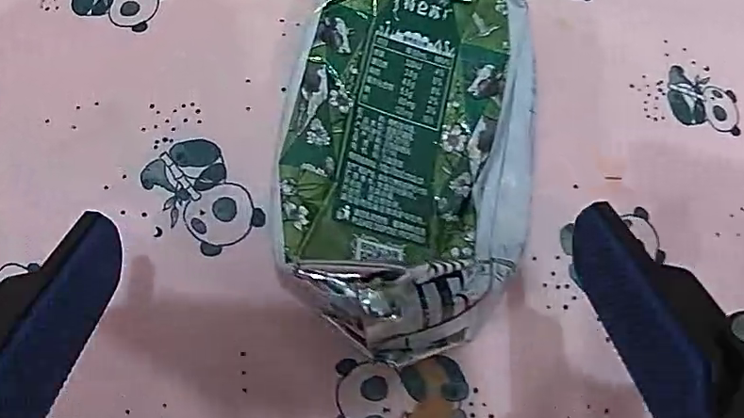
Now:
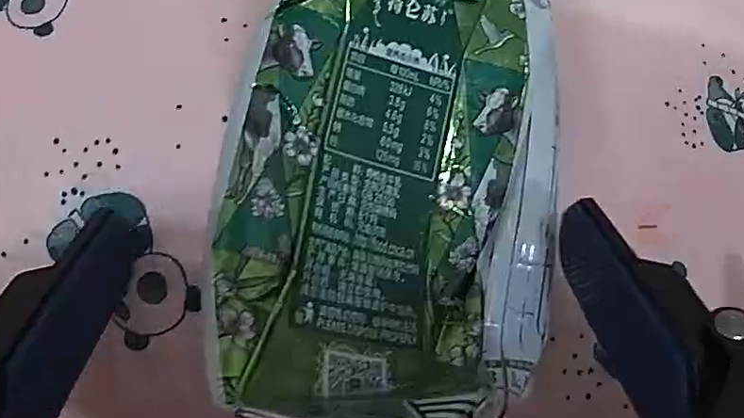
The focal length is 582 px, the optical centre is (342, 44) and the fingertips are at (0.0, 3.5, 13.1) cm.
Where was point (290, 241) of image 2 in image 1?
[333, 162]
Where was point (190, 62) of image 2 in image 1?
[255, 50]
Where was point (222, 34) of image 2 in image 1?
[280, 30]
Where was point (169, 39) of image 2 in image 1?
[239, 34]
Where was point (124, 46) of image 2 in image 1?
[204, 39]
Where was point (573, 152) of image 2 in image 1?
[550, 119]
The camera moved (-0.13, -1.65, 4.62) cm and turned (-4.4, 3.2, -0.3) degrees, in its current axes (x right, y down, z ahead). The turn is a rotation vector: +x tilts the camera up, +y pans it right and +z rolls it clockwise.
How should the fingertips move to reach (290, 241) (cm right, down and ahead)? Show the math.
In image 1: (333, 162)
Lens distortion: small
With the camera's turn undone = (333, 162) rotated by (4.4, -3.2, 0.3) degrees = (300, 116)
Parallax in y = 116 - 241 = -125 px
Pixels from centre = 116 - 44 = 72 px
Depth = (focal length · move down - pixels from centre · move ahead) / parallax = (582 · (-1.65) - 72 · 4.62) / (-125) = (-960.3 - 332.64) / (-125) = -1292.94 / (-125) = 10.3 cm
Right of the camera = (x - centre x) · depth / focal length = (290 - 342) · 10.3 / 582 = -0.9 cm
Down from the camera = (y - centre y) · depth / focal length = (241 - 44) · 10.3 / 582 = 3.5 cm
From the fingertips = (right, down, depth) - fingertips = (-0.9, 3.5, 10.3) - (0.0, 3.5, 13.1) = (-0.9, 0.0, -2.8) cm
Is that point where the fingertips would close? maybe
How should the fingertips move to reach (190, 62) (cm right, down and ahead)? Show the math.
In image 1: (255, 50)
Lens distortion: small
With the camera's turn undone = (255, 50) rotated by (4.4, -3.2, 0.3) degrees = (221, 5)
Parallax in y = 5 - 62 = -57 px
Pixels from centre = 5 - 44 = -39 px
Depth = (focal length · move down - pixels from centre · move ahead) / parallax = (582 · (-1.65) - (-39) · 4.62) / (-57) = (-960.3 - (-180.18)) / (-57) = -780.12 / (-57) = 13.7 cm
Right of the camera = (x - centre x) · depth / focal length = (190 - 342) · 13.7 / 582 = -3.6 cm
Down from the camera = (y - centre y) · depth / focal length = (62 - 44) · 13.7 / 582 = 0.4 cm
From the fingertips = (right, down, depth) - fingertips = (-3.6, 0.4, 13.7) - (0.0, 3.5, 13.1) = (-3.6, -3.1, 0.6) cm
Is that point where the fingertips would close? no
